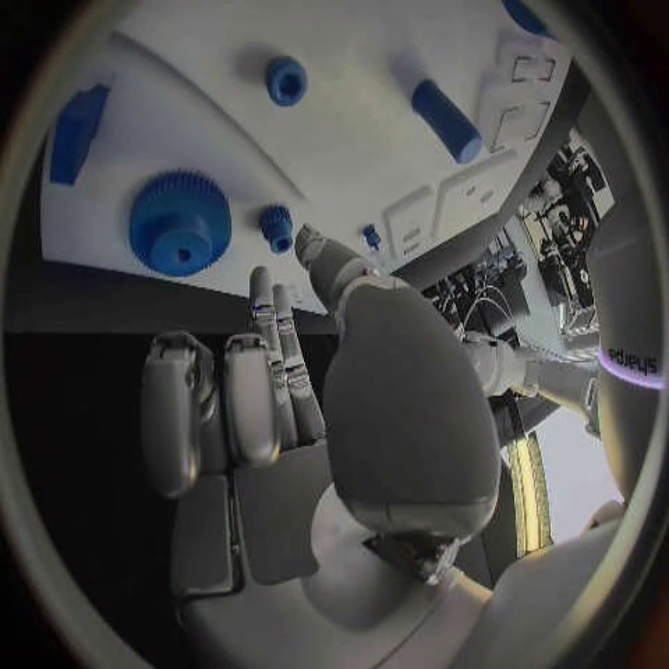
Q1. Camera-to-surface at x=271, y=223 range?
A1. ~109 millimetres

Q2. Camera-to-surface at x=317, y=211 range?
A2. ~133 millimetres

Q3. Camera-to-surface at x=243, y=197 range?
A3. ~95 millimetres

Q4. Camera-to-surface at x=311, y=209 range?
A4. ~129 millimetres

